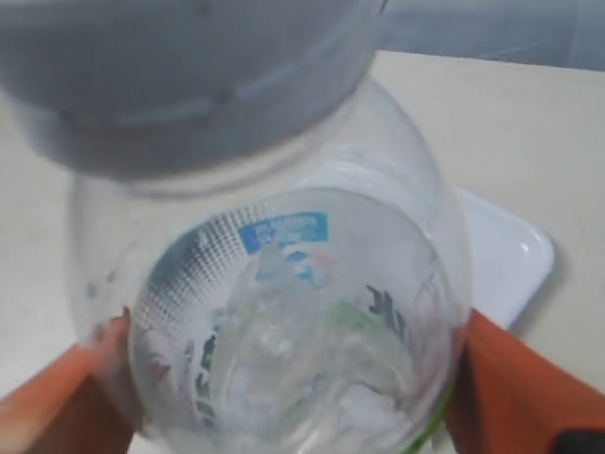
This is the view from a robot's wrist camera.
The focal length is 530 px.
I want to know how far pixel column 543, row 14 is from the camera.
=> 55.8 cm
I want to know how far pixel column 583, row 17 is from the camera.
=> 54.2 cm
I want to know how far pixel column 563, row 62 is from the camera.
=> 58.6 cm
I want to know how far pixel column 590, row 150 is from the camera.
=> 44.1 cm
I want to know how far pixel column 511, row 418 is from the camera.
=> 8.7 cm
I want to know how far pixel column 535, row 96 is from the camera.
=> 48.7 cm
